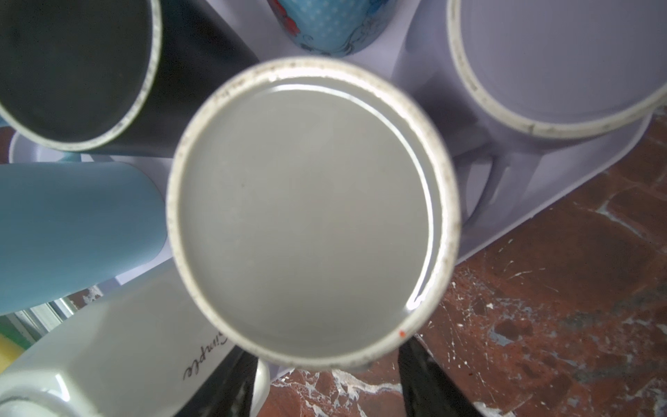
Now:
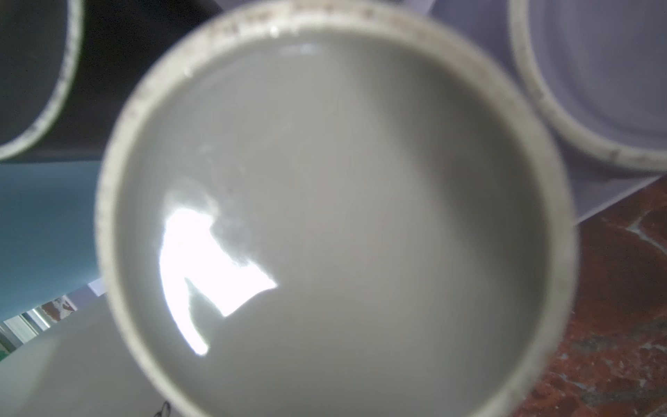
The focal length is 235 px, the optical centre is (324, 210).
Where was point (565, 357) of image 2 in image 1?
[554, 334]
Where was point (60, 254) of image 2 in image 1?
[104, 241]
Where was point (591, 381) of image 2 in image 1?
[581, 358]
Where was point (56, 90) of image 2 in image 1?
[138, 97]
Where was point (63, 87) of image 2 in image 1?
[143, 95]
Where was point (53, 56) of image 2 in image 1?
[137, 74]
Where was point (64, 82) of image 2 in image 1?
[144, 92]
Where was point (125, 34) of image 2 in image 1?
[182, 59]
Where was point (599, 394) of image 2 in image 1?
[590, 371]
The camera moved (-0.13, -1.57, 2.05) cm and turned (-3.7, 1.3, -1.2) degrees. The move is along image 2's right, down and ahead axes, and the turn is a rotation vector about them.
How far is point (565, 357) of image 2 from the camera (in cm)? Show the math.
Same point in image 1: (554, 334)
Lens distortion: small, but non-square pixels can throw off triangulation
Estimated depth ≈ 15.6 cm
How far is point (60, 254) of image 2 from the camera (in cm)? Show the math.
Same point in image 1: (104, 241)
Lens distortion: small
With the camera's turn undone = (104, 241) rotated by (3.7, -1.3, 1.2) degrees = (95, 221)
Parallax in x = 95 − 60 = 35 px
Pixels from centre = 95 − 324 = -229 px
Depth = (focal length × move right − pixels from centre × move ahead) / parallax = (235 × (-0.13) − (-229) × 2.05) / 35 = (-30.55 − (-469.45)) / 35 = 438.9 / 35 = 12.5 cm
